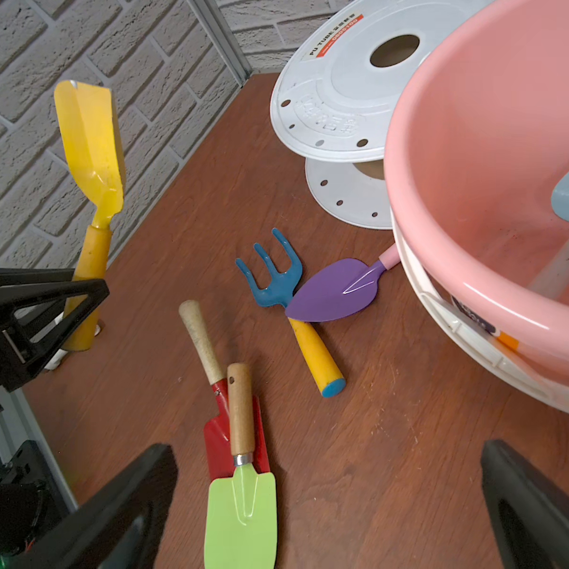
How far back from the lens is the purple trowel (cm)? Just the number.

35.1

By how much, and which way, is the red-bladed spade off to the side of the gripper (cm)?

left: 11.7

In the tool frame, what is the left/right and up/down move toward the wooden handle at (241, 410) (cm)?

left: 8.8 / down: 16.1

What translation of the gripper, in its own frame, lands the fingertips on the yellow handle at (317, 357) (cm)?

left: 1.3 / down: 11.3 / forward: 18.2

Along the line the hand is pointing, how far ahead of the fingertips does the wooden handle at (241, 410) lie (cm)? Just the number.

16.5

